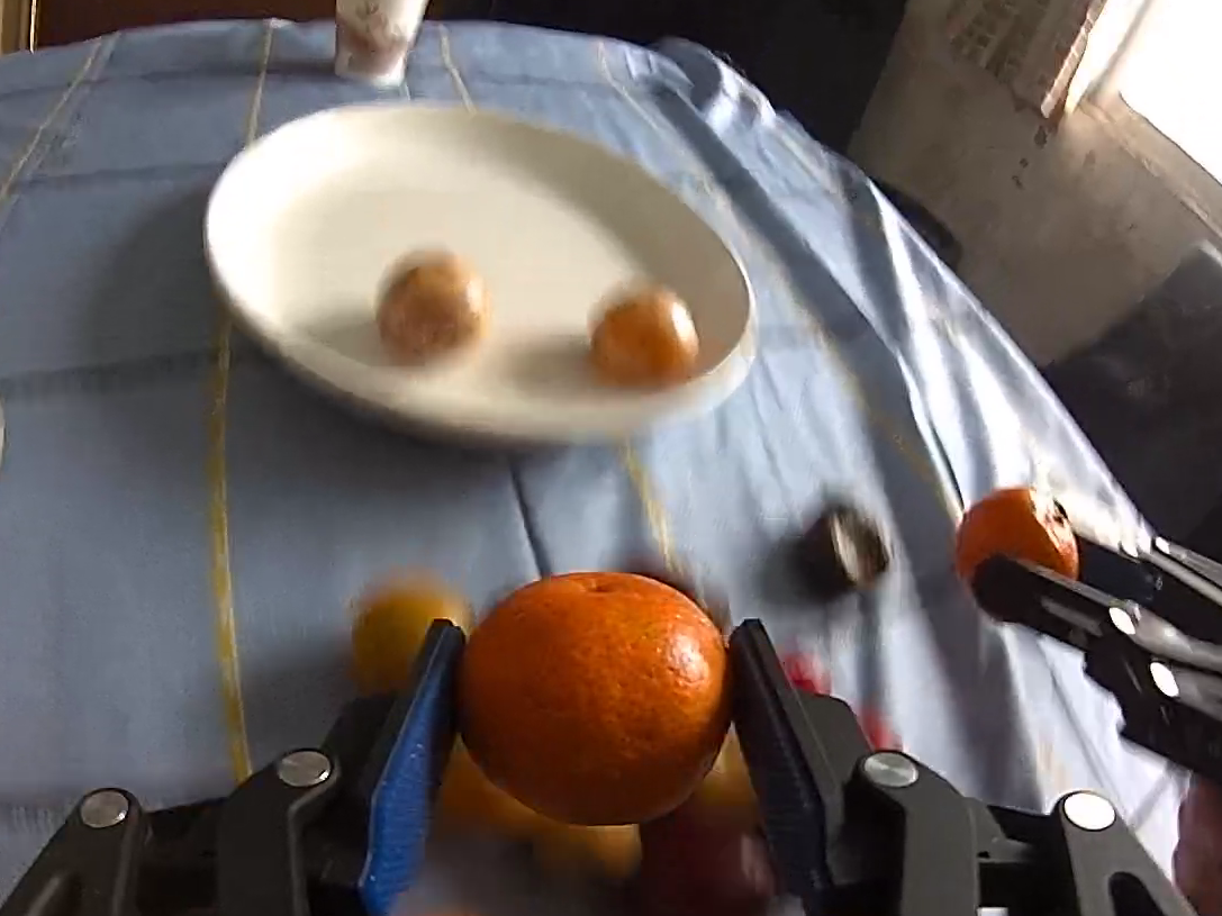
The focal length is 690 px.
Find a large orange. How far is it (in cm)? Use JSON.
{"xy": [595, 708], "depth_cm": 9.4}
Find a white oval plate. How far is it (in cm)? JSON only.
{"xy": [326, 201], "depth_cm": 30.9}
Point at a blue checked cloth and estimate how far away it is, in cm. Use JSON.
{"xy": [133, 617], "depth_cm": 17.4}
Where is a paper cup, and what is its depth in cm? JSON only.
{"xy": [382, 3], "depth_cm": 38.5}
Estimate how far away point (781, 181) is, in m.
0.520
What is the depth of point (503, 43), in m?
0.537
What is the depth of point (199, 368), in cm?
23.8
